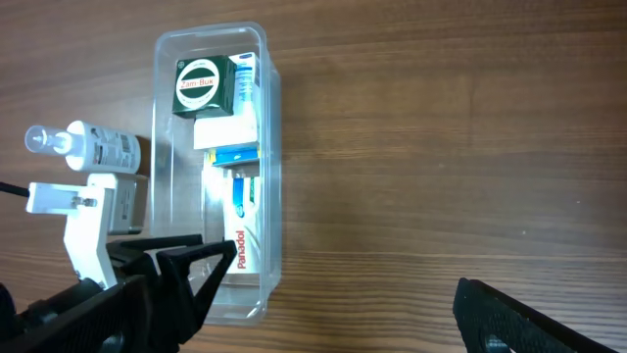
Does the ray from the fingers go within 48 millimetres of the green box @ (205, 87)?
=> no
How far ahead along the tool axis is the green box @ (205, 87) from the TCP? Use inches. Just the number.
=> 10.9
